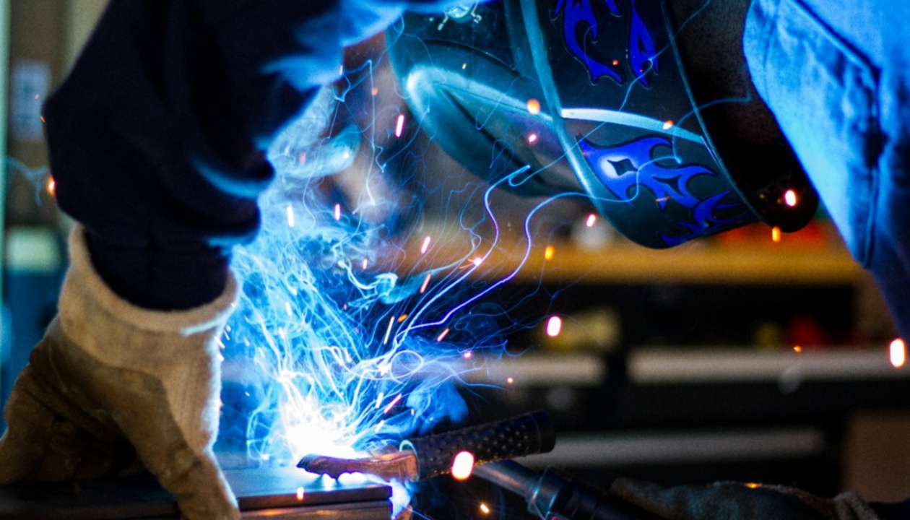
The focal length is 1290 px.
Looking through the camera, the spot at (299, 93) is about 99.5 centimeters away.
Looking through the camera, the glove cuff seen at (126, 310) is about 100.2 centimeters away.
Looking through the camera, the spot at (311, 327) is about 136.0 centimeters away.
Looking through the camera, the spot at (369, 408) is about 130.5 centimeters away.
Looking through the camera, the spot at (854, 183) is about 104.7 centimeters away.
